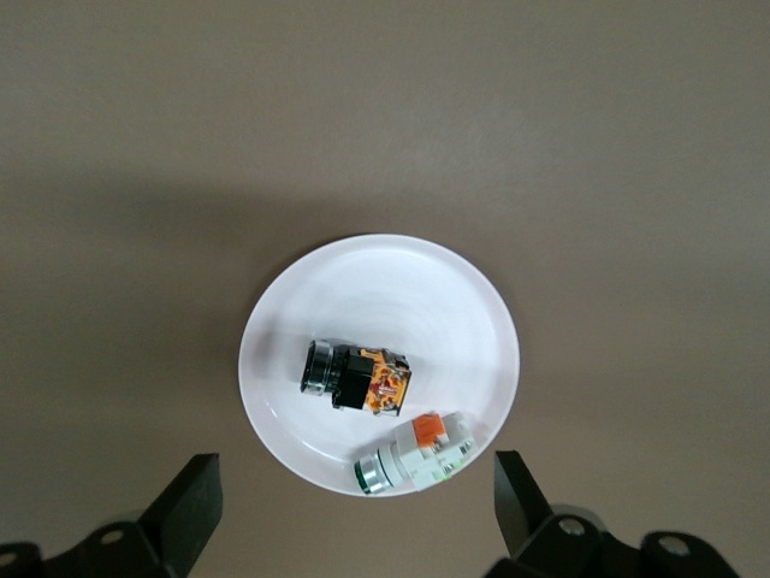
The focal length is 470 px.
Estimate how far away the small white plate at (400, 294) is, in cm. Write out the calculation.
Real span: about 18.4 cm
Edge pixels: (244, 404), (509, 313)
Apparent span = sqrt((509 - 244)^2 + (404 - 313)^2) = 280 px
Distance from the camera = focal length * real span / apparent span = 470 * 18.4 / 280 = 30.9 cm
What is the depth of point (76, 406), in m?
0.31
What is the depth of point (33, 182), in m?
0.28
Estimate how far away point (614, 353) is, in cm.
33.3
